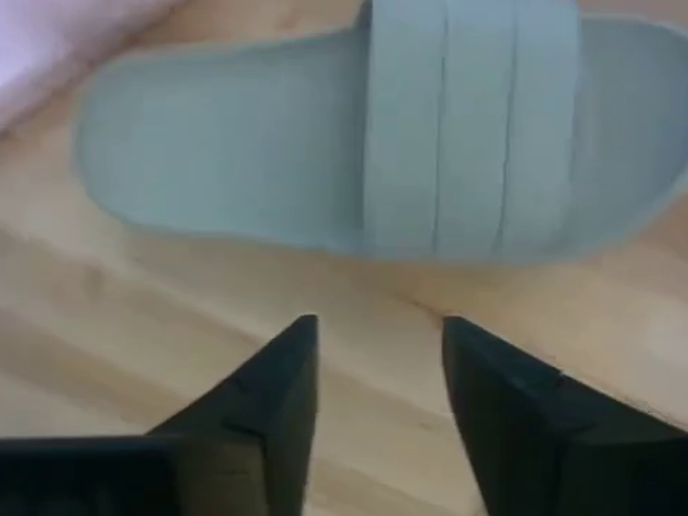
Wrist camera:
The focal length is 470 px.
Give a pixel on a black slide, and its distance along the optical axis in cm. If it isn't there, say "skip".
skip
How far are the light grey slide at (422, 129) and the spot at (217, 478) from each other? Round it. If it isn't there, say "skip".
Roughly 13 cm.
